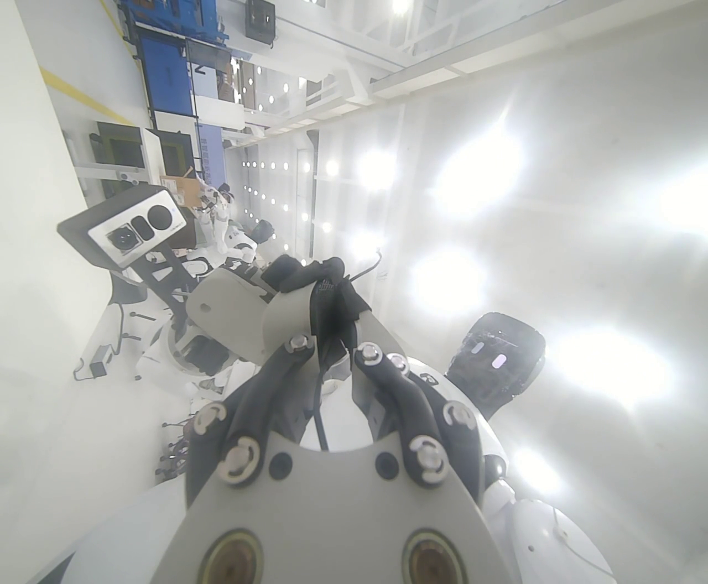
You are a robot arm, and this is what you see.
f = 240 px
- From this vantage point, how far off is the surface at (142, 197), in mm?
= 174
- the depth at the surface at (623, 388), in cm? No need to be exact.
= 256
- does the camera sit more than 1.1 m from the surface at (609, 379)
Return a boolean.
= True
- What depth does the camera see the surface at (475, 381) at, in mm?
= 558
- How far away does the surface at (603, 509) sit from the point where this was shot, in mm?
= 2732
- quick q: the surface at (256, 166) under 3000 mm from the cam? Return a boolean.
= False
